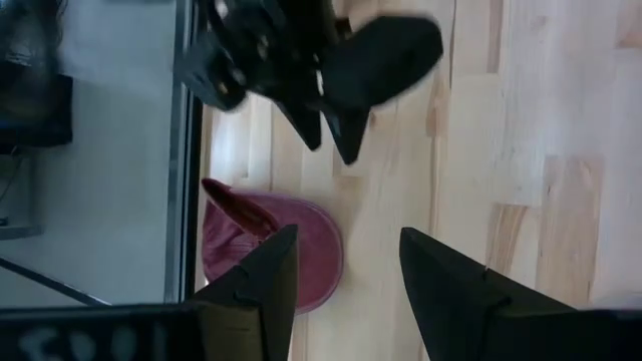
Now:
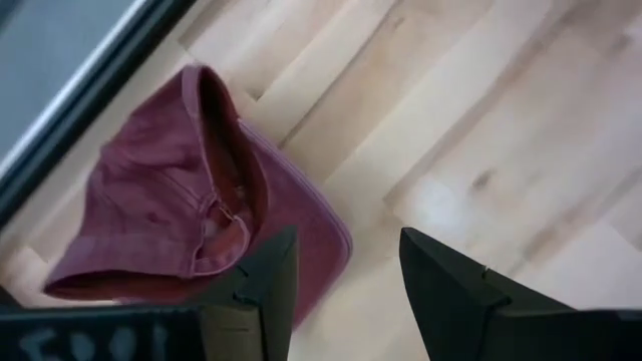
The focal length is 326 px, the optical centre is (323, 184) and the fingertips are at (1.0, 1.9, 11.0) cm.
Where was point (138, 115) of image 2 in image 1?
[206, 225]
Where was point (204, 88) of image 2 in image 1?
[207, 187]
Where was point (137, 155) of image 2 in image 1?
[215, 243]
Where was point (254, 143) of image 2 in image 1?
[251, 197]
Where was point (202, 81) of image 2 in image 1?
[205, 185]
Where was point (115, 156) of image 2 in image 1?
[206, 251]
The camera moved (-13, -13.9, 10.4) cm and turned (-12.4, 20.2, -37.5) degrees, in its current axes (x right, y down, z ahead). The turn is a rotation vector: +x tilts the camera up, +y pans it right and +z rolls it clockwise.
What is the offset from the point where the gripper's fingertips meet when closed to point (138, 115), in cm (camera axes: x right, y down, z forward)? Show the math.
In image 1: (206, 225)
Lens distortion: small
With the camera's turn undone = (206, 225) rotated by (12.4, -20.2, 37.5) degrees = (78, 16)
Parallax in y = 16 − 115 = -99 px
Pixels from centre = 16 − 184 = -168 px
Depth = (focal length × move down − pixels from centre × move ahead) / parallax = (326 × (-13.9) − (-168) × 10.4) / (-99) = (-4531.4 − (-1747.2)) / (-99) = -2784.2 / (-99) = 28.1 cm
Right of the camera ≈ -16.1 cm
Down from the camera ≈ -6.0 cm
Offset = (right, down, depth) − fingertips = (-16.1, -6.0, 28.1) − (1.0, 1.9, 11.0) = (-17.1, -7.9, 17.1) cm
Between the fingers? no
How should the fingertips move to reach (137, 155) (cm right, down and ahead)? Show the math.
In image 1: (215, 243)
Lens distortion: small
With the camera's turn undone = (215, 243) rotated by (12.4, -20.2, 37.5) degrees = (77, 43)
Parallax in y = 43 − 155 = -112 px
Pixels from centre = 43 − 184 = -141 px
Depth = (focal length × move down − pixels from centre × move ahead) / parallax = (326 × (-13.9) − (-141) × 10.4) / (-112) = (-4531.4 − (-1466.4)) / (-112) = -3065 / (-112) = 27.4 cm
Right of the camera = (x − centre x) × depth / focal length = (137 − 323) × 27.4 / 326 = -15.6 cm
Down from the camera = (y − centre y) × depth / focal length = (155 − 184) × 27.4 / 326 = -2.4 cm
Offset = (right, down, depth) − fingertips = (-15.6, -2.4, 27.4) − (1.0, 1.9, 11.0) = (-16.6, -4.3, 16.4) cm
Between the fingers? no
